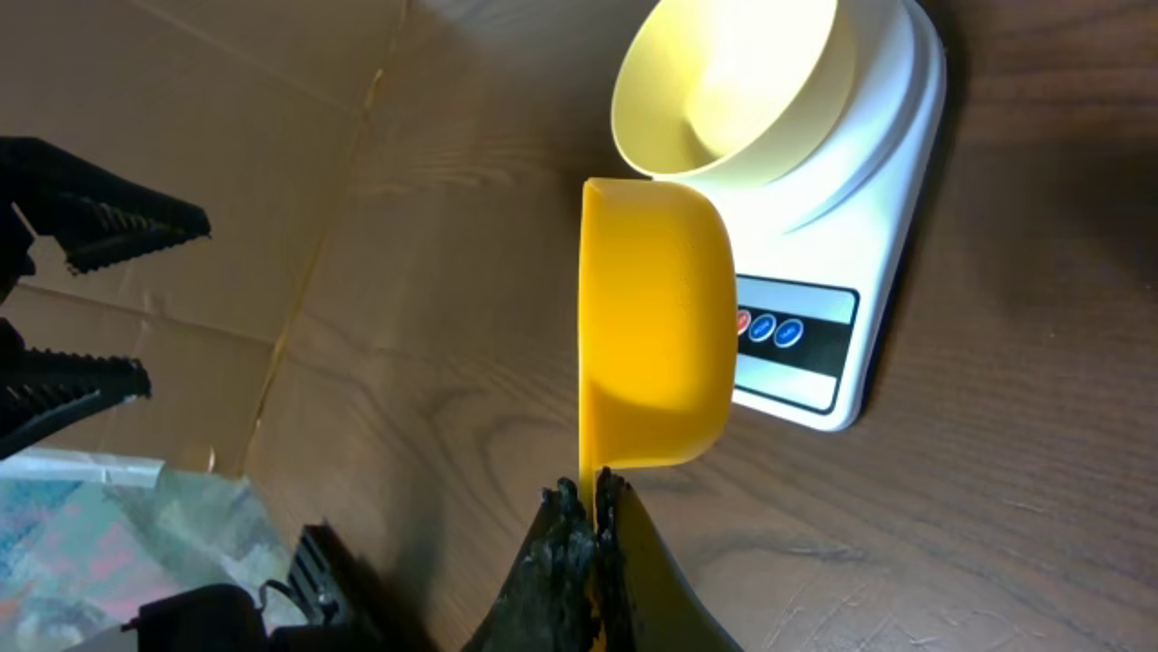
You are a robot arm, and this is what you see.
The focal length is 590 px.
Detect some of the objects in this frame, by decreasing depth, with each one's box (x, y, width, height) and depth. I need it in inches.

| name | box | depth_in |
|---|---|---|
| cardboard box | [0, 0, 403, 475] | 32.9 |
| pale yellow bowl | [612, 0, 244, 187] | 12.1 |
| white kitchen scale | [688, 0, 258, 431] | 10.5 |

